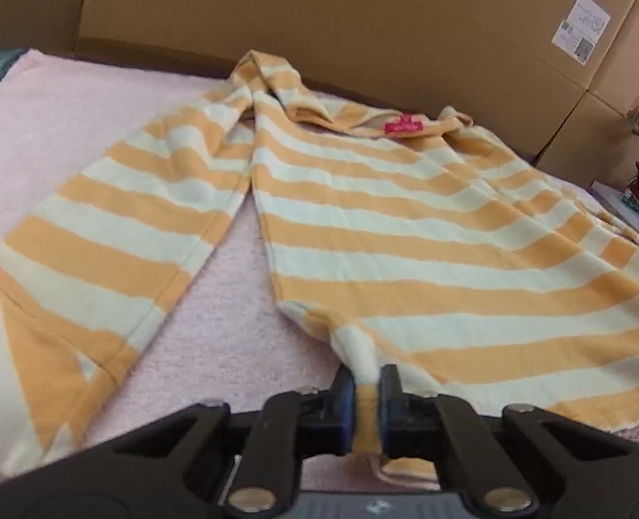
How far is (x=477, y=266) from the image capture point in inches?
10.57

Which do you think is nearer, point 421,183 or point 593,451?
point 593,451

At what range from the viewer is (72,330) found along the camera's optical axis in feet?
0.494

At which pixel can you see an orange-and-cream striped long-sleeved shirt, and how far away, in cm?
(415,253), 26.8 cm

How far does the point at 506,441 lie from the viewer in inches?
3.20

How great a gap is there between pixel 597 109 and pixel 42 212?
72.1cm

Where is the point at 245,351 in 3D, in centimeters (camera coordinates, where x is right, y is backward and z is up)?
(-3.2, -18.3, -3.9)

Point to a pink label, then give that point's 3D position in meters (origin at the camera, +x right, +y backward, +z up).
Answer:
(402, 126), at (0.082, -0.428, 0.137)

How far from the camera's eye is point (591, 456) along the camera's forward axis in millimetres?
66

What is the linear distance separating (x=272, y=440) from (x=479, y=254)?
9.42 inches

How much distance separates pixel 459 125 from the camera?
0.454 m

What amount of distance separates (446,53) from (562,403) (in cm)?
43.6

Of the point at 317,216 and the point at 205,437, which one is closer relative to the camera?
the point at 205,437

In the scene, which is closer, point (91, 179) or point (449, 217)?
point (91, 179)

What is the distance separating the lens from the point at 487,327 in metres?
0.222

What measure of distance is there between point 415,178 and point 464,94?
0.230 metres

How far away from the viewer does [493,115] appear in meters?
0.548

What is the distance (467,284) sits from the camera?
0.250m

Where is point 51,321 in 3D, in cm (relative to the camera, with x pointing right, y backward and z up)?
(-10.8, -14.9, -2.3)
